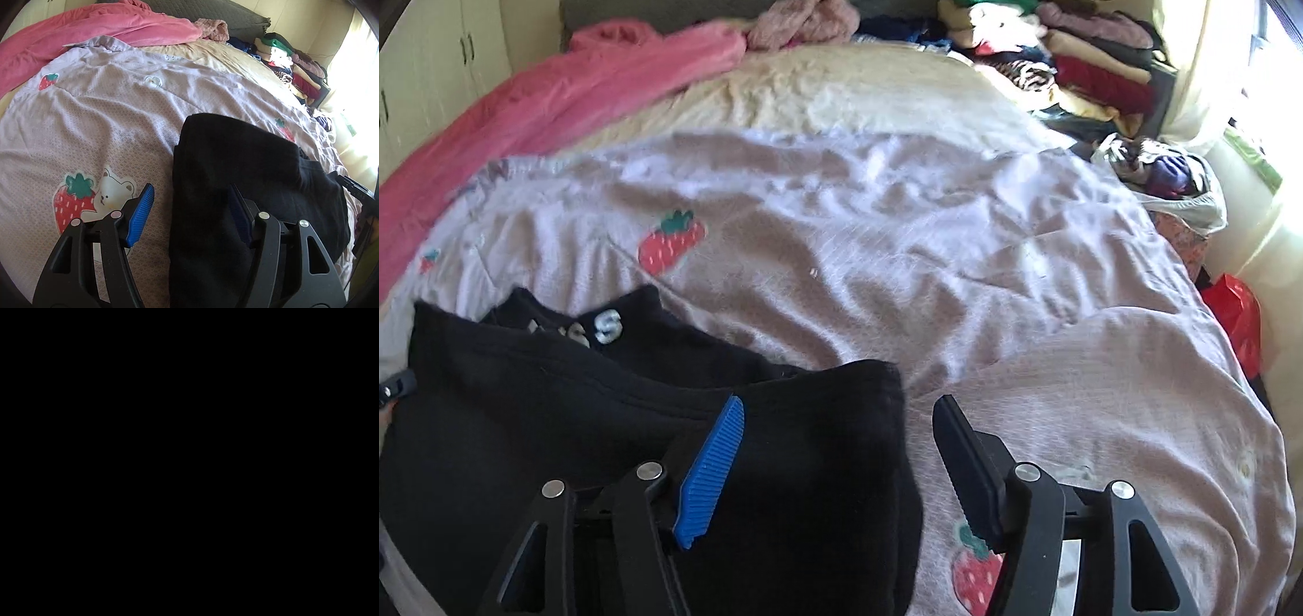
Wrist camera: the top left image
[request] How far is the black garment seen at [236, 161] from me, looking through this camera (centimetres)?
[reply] 13.8cm, roughly.
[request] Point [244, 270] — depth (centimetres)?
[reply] 8.3cm.
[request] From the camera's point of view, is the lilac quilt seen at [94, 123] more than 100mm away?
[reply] yes
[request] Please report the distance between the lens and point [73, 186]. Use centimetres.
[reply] It's about 10.5cm away.
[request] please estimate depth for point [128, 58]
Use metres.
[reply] It's about 0.285m away.
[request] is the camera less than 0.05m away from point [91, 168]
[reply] no
